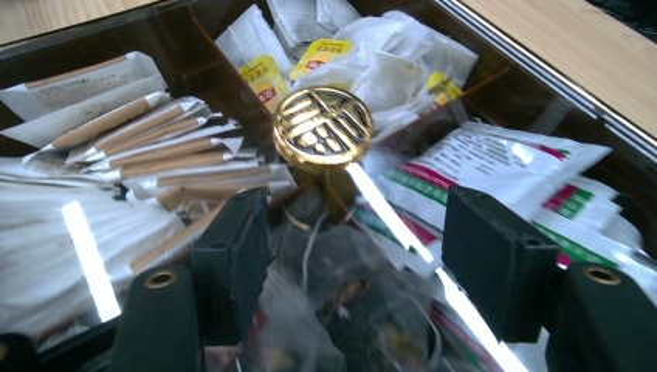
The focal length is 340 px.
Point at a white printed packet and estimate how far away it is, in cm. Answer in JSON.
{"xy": [513, 165], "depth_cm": 15.0}
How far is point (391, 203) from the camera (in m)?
0.15
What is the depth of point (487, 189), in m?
0.14
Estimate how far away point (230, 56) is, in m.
0.19
